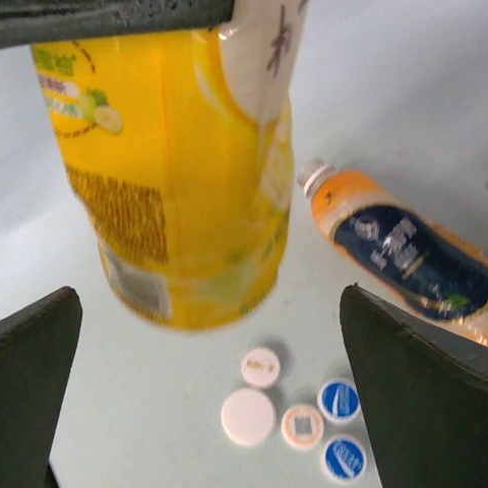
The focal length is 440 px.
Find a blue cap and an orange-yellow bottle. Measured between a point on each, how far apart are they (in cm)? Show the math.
Blue cap: at (340, 397), depth ≈ 30.3 cm
Orange-yellow bottle: at (455, 287), depth ≈ 28.5 cm
Offset across the image ≈ 10.5 cm
Depth offset = 30.3 - 28.5 = 1.8 cm
Straight-line distance = √(offset across the image² + depth offset²) = √(10.5² + 1.8²) = 10.7 cm
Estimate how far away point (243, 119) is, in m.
0.071
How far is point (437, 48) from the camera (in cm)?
45.0
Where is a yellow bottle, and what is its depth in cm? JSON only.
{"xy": [169, 107], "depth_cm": 6.7}
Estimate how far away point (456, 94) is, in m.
0.420
